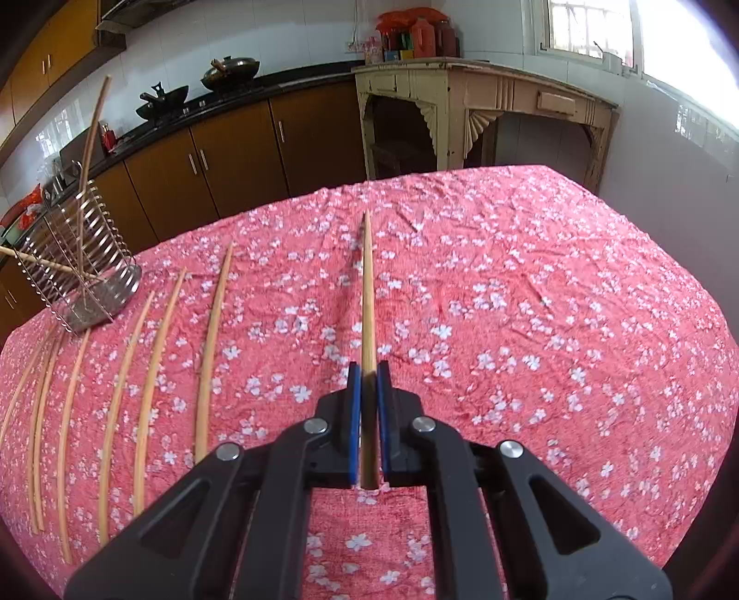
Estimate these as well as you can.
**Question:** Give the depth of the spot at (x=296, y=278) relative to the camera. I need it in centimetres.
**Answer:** 22.0 centimetres

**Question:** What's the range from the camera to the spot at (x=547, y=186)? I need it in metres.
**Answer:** 0.336 metres

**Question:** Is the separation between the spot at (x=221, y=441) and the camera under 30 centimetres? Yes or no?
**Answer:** yes

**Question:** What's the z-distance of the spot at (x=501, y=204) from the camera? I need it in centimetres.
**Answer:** 28.9 centimetres

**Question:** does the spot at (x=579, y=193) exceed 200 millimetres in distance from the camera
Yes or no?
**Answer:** yes

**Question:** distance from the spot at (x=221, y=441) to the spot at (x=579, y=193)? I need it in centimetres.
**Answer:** 51.6 centimetres

